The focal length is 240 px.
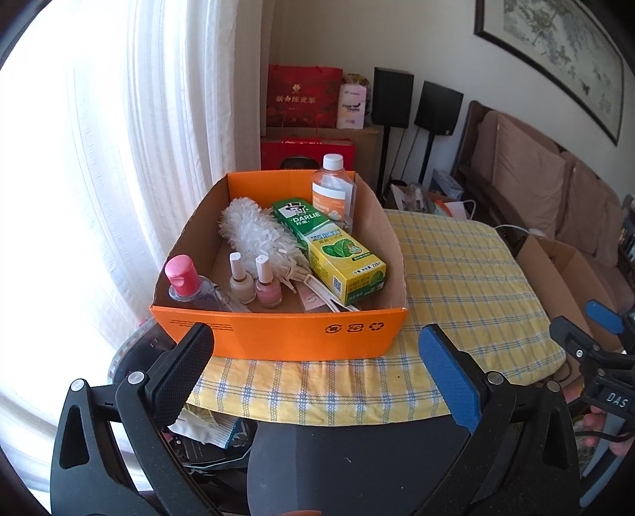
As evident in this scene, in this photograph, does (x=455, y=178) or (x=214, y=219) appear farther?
(x=455, y=178)

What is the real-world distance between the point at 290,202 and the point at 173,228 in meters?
0.244

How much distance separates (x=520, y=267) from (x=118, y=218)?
2.653 feet

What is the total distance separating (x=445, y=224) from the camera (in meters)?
0.482

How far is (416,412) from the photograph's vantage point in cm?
20.6

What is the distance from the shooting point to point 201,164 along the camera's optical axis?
38.6cm

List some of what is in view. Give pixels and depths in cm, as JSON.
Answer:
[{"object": "fluffy white duster", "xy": [258, 233], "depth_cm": 30.5}, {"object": "orange box", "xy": [277, 337], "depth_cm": 21.1}, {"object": "pink cap", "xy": [183, 282], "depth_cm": 18.5}]

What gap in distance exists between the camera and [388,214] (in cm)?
48.9

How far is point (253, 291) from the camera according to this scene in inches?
11.74

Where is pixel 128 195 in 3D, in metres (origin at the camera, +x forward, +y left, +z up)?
(0.308, 0.307, 0.099)

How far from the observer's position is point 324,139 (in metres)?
0.682

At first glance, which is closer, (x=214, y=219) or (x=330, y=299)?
(x=330, y=299)

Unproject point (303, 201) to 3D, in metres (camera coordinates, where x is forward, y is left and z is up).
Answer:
(0.412, 0.019, 0.092)

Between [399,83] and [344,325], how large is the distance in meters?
0.841

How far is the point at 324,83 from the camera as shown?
0.607 meters

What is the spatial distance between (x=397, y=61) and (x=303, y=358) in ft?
3.820

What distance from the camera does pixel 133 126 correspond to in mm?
261

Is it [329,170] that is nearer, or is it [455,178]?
[329,170]
